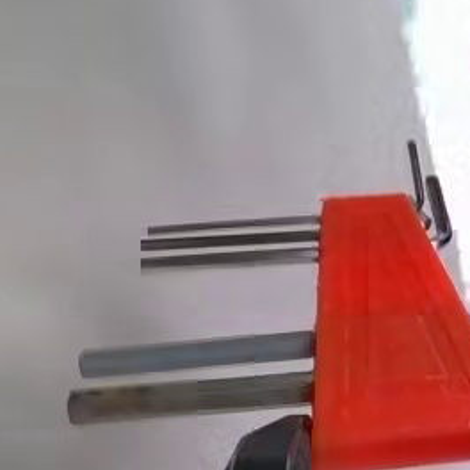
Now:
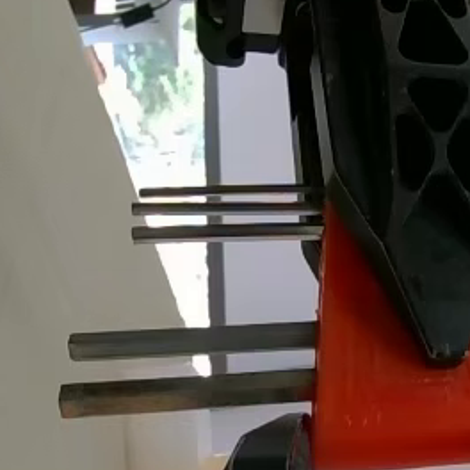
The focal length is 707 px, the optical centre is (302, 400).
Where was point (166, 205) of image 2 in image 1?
moved
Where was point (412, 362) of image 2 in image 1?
moved
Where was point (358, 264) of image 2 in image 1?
moved
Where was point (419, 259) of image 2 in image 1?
moved
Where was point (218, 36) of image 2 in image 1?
moved
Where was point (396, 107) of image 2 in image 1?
moved
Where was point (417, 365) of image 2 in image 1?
moved
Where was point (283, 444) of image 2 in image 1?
on the gripper
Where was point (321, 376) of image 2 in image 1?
on the gripper
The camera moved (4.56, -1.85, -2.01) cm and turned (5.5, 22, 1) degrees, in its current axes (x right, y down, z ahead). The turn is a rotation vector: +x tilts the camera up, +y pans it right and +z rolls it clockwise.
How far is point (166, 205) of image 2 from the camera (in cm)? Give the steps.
Same point in image 1: it moved, so can't triangulate
Depth ≈ 9.9 cm
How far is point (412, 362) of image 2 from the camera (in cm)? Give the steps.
Same point in image 1: it moved, so can't triangulate
Depth ≈ 9.8 cm
